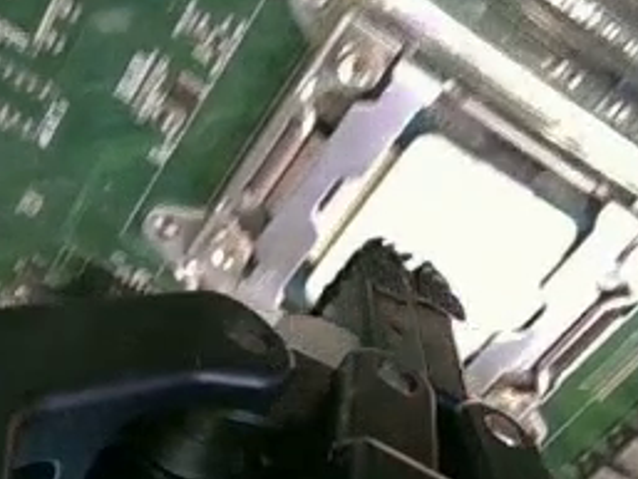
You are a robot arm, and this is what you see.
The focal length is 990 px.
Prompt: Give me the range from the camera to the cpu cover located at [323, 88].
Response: About 18 cm.

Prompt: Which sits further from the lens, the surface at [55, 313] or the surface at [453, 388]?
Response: The surface at [453, 388].

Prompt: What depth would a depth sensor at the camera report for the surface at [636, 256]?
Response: About 20 cm.

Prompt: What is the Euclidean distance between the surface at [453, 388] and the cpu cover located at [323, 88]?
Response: About 7 cm.

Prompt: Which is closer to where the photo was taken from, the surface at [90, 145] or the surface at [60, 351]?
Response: The surface at [60, 351].

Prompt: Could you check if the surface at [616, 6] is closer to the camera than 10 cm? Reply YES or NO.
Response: NO.

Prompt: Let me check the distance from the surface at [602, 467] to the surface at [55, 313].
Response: About 16 cm.

